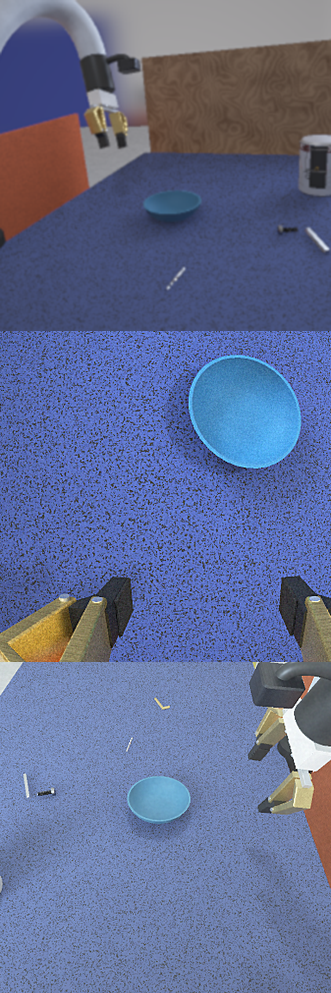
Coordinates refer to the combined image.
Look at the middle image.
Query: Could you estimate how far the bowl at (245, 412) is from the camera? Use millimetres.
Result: The depth is 280 mm.
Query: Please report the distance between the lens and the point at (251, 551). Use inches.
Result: Around 11 in.
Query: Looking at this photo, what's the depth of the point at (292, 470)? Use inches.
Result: I'd estimate 11 in.
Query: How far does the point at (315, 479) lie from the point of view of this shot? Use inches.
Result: It's roughly 11 in from the lens.
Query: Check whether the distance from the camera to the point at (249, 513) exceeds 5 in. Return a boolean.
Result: True
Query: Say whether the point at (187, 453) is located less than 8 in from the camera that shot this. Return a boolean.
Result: False
